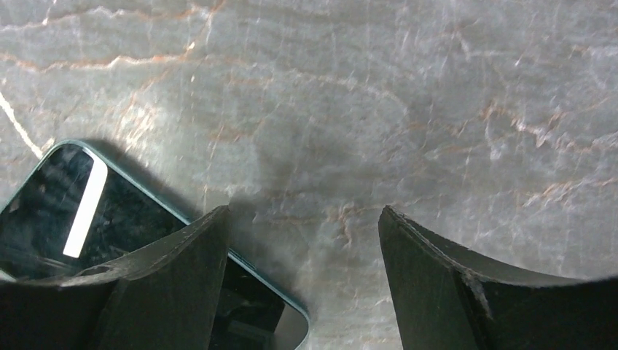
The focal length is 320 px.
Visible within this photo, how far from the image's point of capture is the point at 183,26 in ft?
0.467

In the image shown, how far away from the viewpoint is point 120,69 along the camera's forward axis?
0.143 meters

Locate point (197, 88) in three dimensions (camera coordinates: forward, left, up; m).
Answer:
(0.146, 0.051, 0.041)

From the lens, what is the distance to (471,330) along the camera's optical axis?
2.61 inches

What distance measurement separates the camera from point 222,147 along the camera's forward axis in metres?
0.150

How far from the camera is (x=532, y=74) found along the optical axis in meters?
0.156

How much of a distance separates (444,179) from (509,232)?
0.047m

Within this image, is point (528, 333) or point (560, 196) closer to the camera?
point (528, 333)

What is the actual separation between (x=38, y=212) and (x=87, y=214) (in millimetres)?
20

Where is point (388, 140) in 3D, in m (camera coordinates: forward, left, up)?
(0.155, -0.040, 0.018)

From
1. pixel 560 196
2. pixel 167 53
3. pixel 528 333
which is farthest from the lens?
pixel 560 196

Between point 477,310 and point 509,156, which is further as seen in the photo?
point 509,156

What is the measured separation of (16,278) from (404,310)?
169mm

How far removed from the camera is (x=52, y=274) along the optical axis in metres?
0.144

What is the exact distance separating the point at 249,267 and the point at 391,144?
0.306 ft

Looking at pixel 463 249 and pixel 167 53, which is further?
pixel 167 53

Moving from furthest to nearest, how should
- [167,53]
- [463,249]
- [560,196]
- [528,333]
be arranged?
[560,196], [167,53], [463,249], [528,333]

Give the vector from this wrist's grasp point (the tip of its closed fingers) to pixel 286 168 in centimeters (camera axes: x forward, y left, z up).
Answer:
(0.4, 0.9, 2.1)

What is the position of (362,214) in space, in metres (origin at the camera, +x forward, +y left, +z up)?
(0.159, -0.028, -0.019)

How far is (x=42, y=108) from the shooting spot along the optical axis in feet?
0.467

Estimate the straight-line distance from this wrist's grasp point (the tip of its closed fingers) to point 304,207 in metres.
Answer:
0.007

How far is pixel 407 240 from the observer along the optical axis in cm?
10.5

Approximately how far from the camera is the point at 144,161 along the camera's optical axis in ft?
0.487

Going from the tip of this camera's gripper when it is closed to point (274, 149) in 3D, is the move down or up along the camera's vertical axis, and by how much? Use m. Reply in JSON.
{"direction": "up", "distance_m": 0.029}

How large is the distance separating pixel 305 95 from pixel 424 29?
65 millimetres

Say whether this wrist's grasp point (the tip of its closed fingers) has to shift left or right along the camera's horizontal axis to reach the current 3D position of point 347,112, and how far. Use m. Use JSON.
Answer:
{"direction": "right", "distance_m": 0.021}
